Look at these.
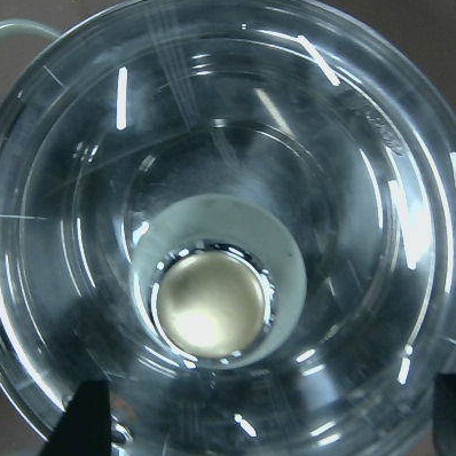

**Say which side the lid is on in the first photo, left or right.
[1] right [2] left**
[1]

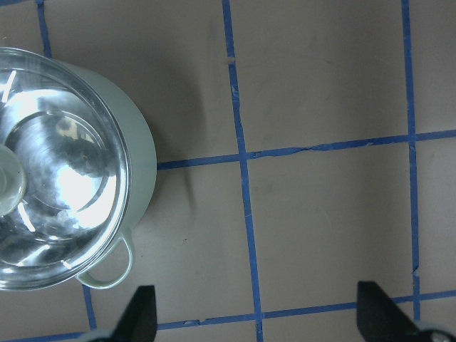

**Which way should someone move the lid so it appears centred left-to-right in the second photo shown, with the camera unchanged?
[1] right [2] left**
[1]

